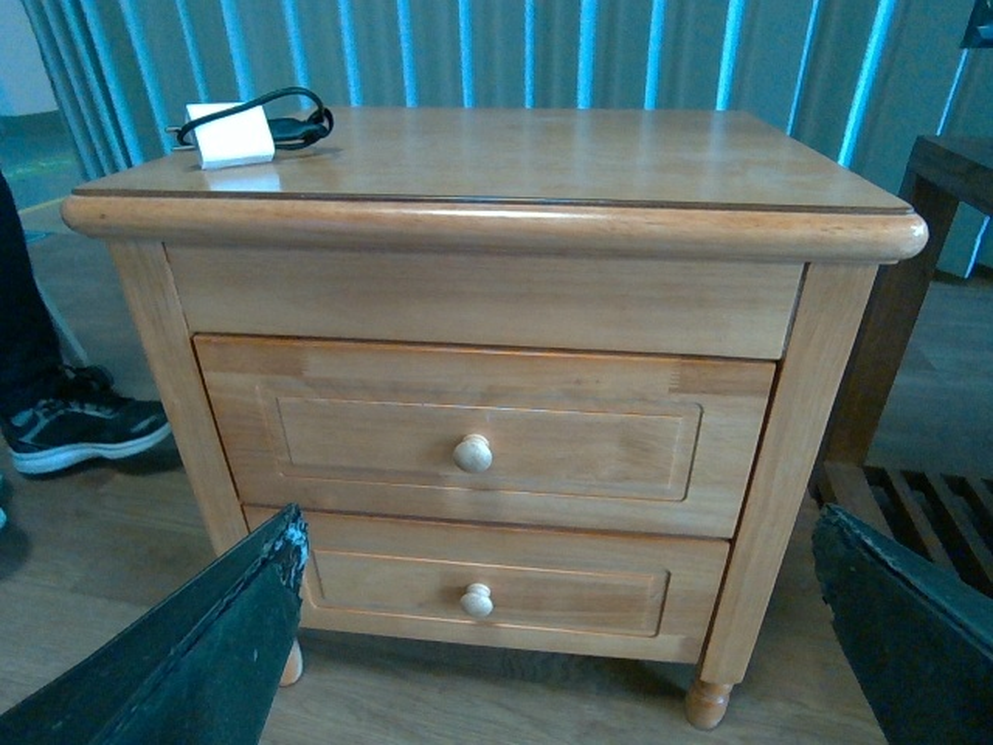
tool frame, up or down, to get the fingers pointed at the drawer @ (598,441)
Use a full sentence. For pointing at the drawer @ (598,441), the required vertical shift in the end effector's frame is down.
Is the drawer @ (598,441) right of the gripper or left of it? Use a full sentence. To grasp the drawer @ (598,441), the jaws have to slide right.
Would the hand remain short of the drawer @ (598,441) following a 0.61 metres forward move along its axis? Nope.
